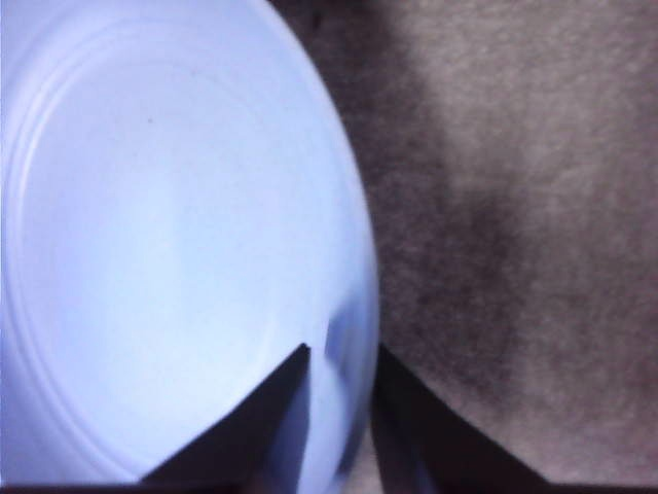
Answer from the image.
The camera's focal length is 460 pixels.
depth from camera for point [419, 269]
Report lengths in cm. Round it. That's 12 centimetres.
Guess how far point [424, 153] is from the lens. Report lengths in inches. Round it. Its depth is about 5 inches.
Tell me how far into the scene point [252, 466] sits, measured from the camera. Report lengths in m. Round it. About 0.07 metres.
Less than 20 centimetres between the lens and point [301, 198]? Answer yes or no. yes
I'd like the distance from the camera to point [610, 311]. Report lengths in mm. Estimated at 101 millimetres.
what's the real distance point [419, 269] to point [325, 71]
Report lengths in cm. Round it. Approximately 6 centimetres.
